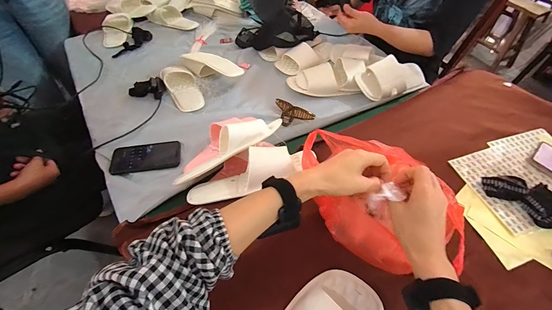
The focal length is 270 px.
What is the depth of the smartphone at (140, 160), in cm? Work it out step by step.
Opposite edges: (110, 162), (180, 154)
Physical span across the line of sight ≈ 17.5 cm
Apparent span = √((180 - 110)² + (162 - 154)²) = 70 px
Depth = focal length × physical span / apparent span = 270 × 17.5 / 70 = 67.5 cm
